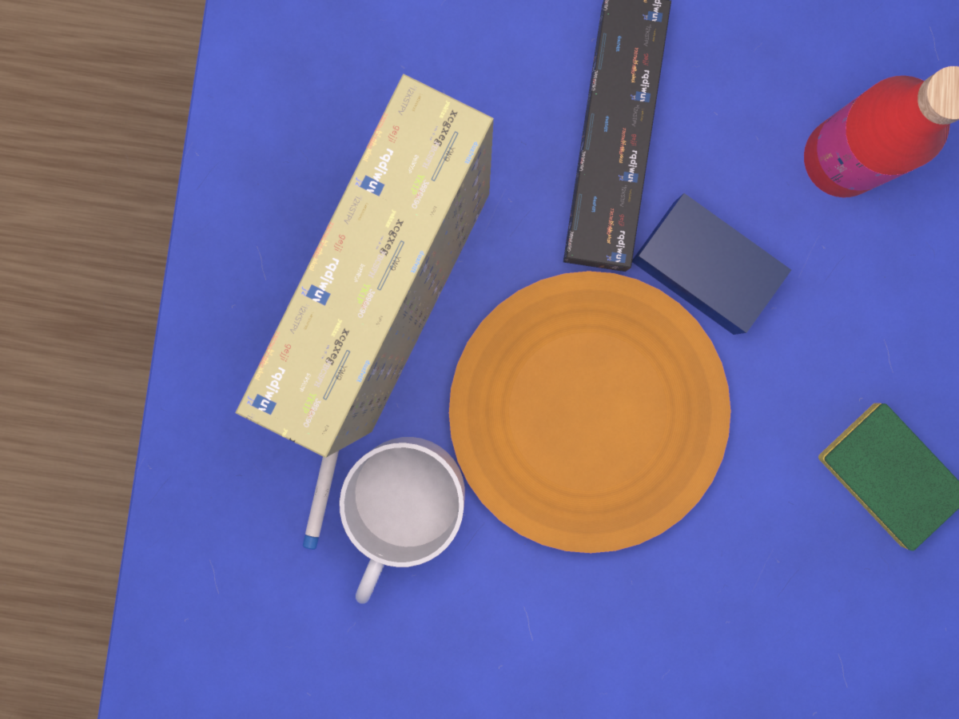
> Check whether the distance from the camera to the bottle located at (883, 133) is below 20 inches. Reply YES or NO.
NO
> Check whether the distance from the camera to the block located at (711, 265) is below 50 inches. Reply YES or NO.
YES
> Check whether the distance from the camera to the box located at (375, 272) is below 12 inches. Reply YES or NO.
NO
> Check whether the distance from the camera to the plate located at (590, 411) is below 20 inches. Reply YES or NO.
NO
